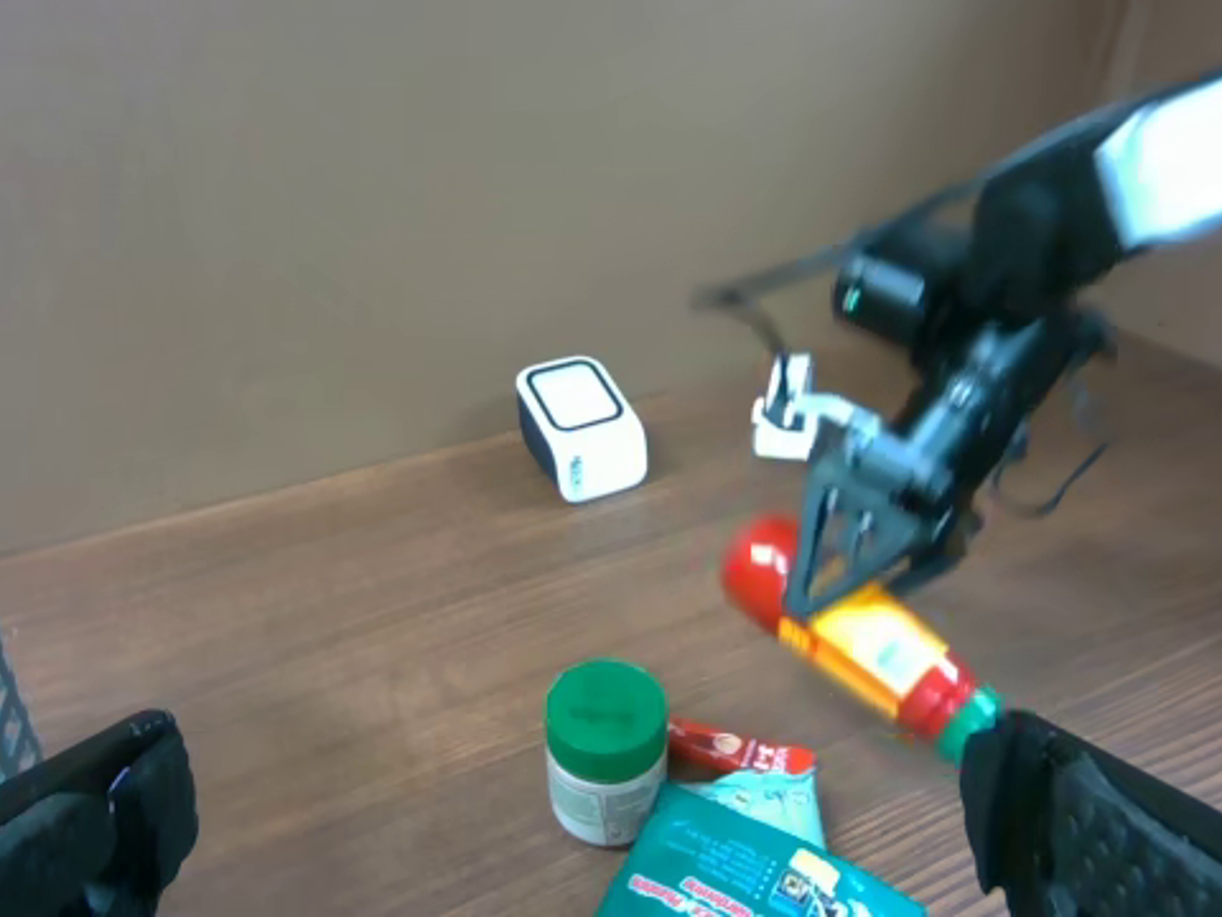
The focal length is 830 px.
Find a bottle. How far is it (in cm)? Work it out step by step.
Position in the image: (869, 640)
Endpoints: (831, 676), (890, 597)
Span in the image = √((890 - 831)² + (676 - 597)²) = 99 px
Physical span ≈ 5.1 cm
Distance = focal length · physical span / span in the image = 830 · 5.1 / 99 = 42.8 cm
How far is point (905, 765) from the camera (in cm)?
49.4
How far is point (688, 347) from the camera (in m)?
0.904
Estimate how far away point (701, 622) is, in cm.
60.5
